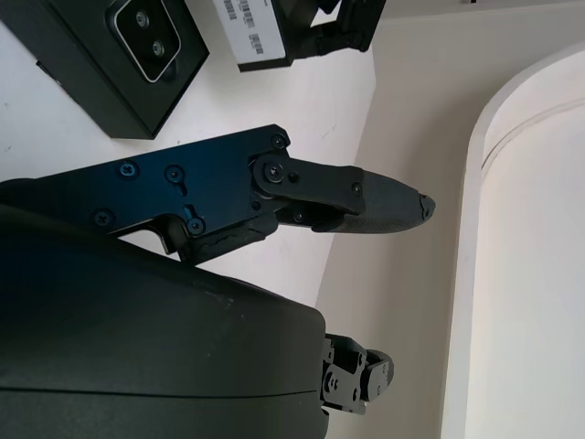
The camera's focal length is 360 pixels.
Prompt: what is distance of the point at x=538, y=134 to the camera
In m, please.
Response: approximately 1.122m

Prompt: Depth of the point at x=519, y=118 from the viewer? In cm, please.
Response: approximately 112.4cm

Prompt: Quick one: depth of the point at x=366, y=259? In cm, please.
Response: approximately 113.9cm

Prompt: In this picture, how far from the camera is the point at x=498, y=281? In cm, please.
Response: approximately 94.9cm

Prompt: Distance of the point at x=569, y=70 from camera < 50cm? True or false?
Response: false

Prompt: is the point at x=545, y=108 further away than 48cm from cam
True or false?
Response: true

